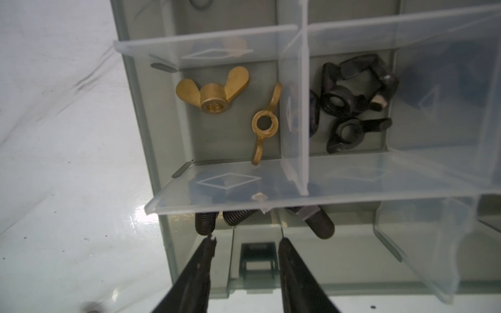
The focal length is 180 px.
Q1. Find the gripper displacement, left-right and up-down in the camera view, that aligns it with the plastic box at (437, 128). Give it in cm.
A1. right 9.6 centimetres, up 5.7 centimetres

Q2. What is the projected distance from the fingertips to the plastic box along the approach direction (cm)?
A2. 1.8 centimetres

